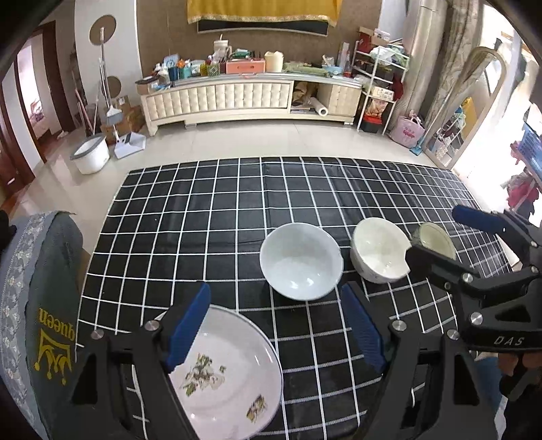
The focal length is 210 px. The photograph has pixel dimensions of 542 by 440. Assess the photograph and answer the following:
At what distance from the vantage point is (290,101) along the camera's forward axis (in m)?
1.38

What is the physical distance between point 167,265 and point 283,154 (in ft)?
3.56

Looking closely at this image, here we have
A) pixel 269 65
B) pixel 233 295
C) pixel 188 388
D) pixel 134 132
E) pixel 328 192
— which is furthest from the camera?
pixel 134 132

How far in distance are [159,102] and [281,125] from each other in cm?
96.3

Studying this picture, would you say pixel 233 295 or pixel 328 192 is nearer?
pixel 233 295

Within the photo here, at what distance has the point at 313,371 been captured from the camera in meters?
0.23

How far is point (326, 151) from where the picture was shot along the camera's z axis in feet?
4.30

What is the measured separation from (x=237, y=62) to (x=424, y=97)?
65.51 inches

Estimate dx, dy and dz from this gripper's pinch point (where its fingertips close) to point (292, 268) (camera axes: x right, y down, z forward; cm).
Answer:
(2.7, 2.7, 17.2)

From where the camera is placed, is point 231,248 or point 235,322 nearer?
point 235,322

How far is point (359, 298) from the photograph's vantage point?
0.09m

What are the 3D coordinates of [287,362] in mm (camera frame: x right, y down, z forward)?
(18, 181, 234)

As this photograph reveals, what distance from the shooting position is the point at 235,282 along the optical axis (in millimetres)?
300

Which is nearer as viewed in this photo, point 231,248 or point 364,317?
point 364,317

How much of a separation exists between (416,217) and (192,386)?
0.54 metres

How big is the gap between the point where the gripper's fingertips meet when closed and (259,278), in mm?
184

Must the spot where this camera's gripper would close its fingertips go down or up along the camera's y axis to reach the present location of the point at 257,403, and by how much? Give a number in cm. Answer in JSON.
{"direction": "down", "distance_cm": 17.0}

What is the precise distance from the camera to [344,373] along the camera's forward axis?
8.79 inches

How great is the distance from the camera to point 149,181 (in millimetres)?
419

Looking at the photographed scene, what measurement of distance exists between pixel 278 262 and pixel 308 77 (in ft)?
4.83

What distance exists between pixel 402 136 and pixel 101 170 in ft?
8.19

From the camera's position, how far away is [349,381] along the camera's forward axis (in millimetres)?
215

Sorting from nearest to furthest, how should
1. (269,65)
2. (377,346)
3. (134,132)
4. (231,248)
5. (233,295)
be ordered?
(377,346), (233,295), (231,248), (269,65), (134,132)

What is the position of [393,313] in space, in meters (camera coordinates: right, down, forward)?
(0.194, 0.142, 0.278)

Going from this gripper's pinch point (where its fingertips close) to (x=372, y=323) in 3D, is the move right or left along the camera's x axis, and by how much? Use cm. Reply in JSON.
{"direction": "right", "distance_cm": 4.2}

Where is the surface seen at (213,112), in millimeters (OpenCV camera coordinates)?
(-454, -853, 1339)

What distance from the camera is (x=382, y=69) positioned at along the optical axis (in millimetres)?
1097
